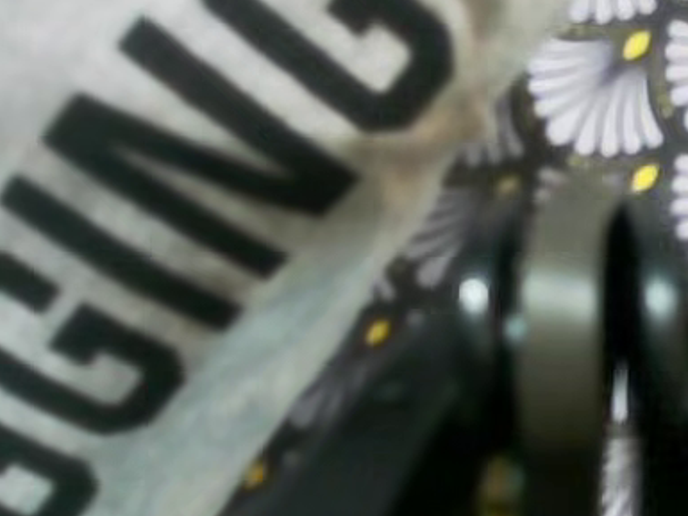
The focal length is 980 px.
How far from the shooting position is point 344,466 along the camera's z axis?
8.0cm

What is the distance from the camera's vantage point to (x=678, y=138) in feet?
0.615

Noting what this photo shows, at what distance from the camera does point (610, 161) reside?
0.192m

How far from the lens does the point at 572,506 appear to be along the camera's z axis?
0.310 ft

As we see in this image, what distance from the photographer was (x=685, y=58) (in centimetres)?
18.8

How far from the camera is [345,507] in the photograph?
75 millimetres
